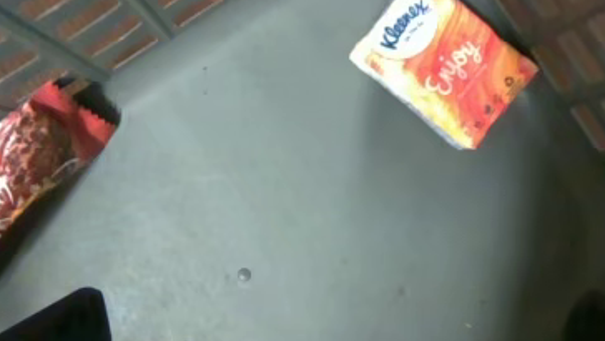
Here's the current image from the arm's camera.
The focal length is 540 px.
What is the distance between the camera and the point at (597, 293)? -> 10.5 in
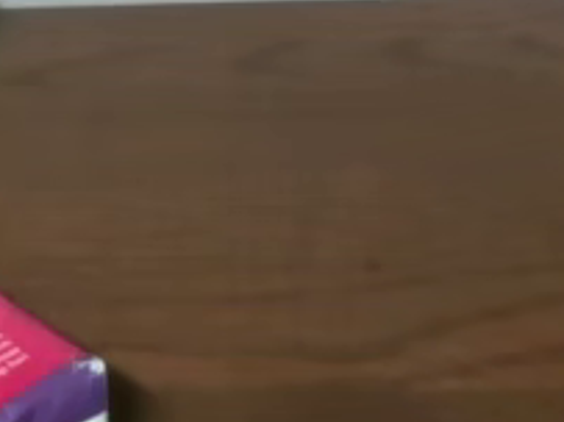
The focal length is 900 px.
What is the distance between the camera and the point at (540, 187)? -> 16.9 in
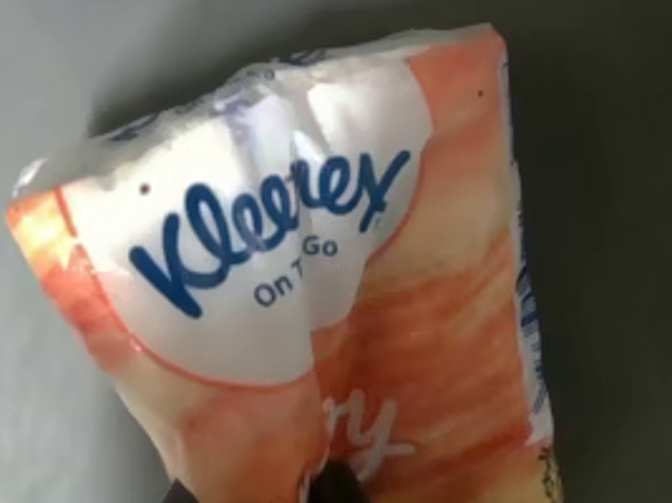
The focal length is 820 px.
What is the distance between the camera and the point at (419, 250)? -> 3.2 in
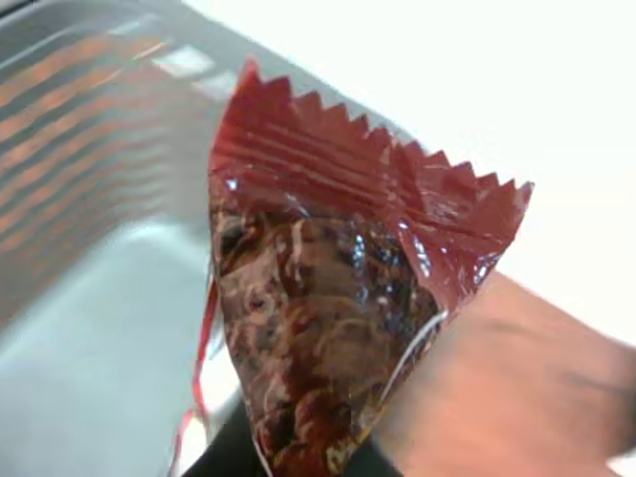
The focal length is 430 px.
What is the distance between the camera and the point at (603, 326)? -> 23.0 in
